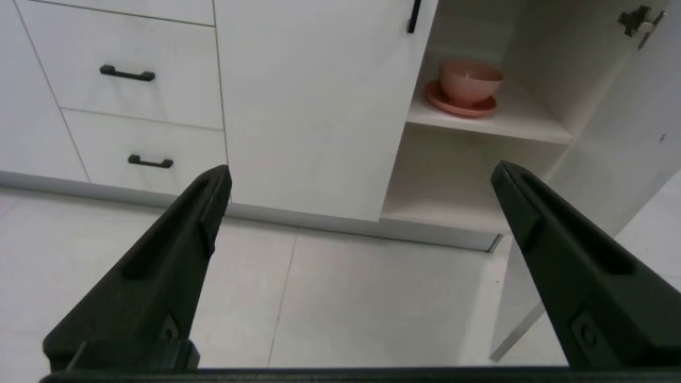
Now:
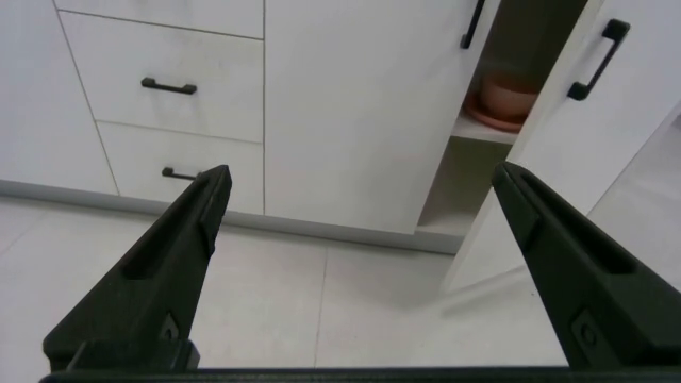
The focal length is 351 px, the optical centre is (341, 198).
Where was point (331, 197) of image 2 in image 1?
[294, 184]
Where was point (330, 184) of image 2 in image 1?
[292, 171]
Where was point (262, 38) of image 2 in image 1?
[213, 25]
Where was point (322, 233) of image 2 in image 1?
[291, 221]
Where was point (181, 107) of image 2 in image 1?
[141, 94]
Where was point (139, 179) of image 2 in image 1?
[108, 166]
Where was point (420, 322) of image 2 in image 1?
[382, 308]
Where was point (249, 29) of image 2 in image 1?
[200, 17]
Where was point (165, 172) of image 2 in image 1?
[131, 160]
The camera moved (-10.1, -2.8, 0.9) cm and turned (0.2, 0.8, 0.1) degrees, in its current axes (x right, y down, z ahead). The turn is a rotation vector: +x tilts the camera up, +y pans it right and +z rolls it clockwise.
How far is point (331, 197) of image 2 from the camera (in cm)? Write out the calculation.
In image 1: (294, 184)
Lens distortion: small
With the camera's turn undone = (294, 184) rotated by (-0.2, -0.8, -0.1) degrees = (289, 185)
Parallax in x = 289 - 331 = -42 px
Pixels from centre = 289 - 341 = -52 px
Depth = (focal length * move right - pixels from centre * move ahead) / parallax = (351 * (-10.1) - (-52) * 0.9) / (-42) = (-3545.1 - (-46.8)) / (-42) = -3498.3 / (-42) = 83.3 cm
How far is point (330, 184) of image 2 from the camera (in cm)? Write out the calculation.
In image 1: (292, 171)
Lens distortion: small
With the camera's turn undone = (292, 171) rotated by (-0.2, -0.8, -0.1) degrees = (287, 172)
Parallax in x = 287 - 330 = -43 px
Pixels from centre = 287 - 341 = -54 px
Depth = (focal length * move right - pixels from centre * move ahead) / parallax = (351 * (-10.1) - (-54) * 0.9) / (-43) = (-3545.1 - (-48.6)) / (-43) = -3496.5 / (-43) = 81.3 cm
